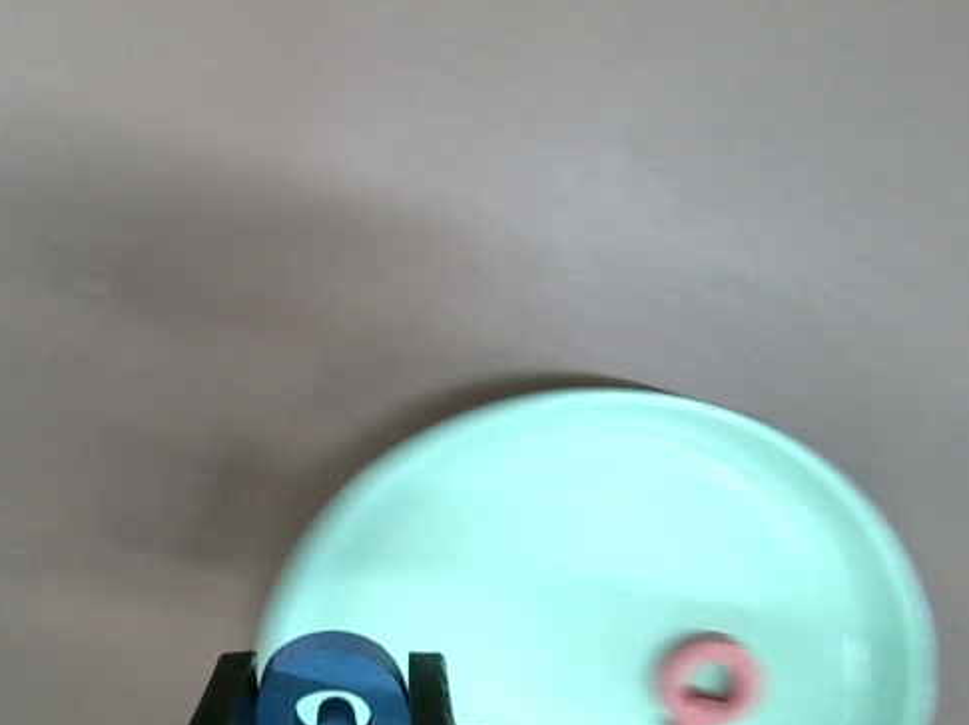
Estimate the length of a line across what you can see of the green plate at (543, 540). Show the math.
True size ≈ 18.9 cm
Edges: (361, 476), (929, 720)
Apparent size = sqrt((929 - 361)^2 + (720 - 476)^2) = 618 px
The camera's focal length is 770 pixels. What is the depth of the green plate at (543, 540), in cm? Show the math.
Distance = focal length * true size / apparent size = 770 * 18.9 / 618 = 23.5 cm
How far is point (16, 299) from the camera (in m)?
0.235
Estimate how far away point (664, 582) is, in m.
0.246
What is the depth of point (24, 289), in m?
0.235
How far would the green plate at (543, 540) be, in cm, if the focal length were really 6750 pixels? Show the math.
Distance = focal length * true size / apparent size = 6750 * 18.9 / 618 = 206.4 cm
